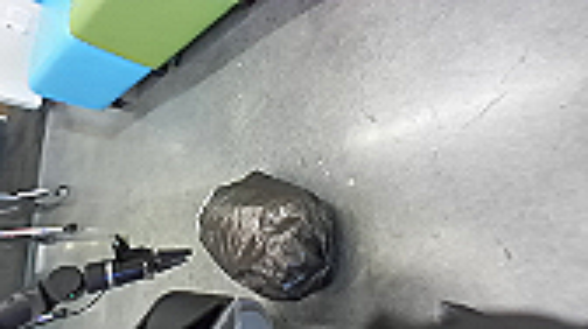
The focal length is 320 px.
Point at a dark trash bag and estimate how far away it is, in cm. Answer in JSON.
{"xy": [267, 222], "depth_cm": 69.6}
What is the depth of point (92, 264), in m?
0.657
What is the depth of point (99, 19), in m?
1.125
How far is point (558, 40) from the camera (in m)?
0.602
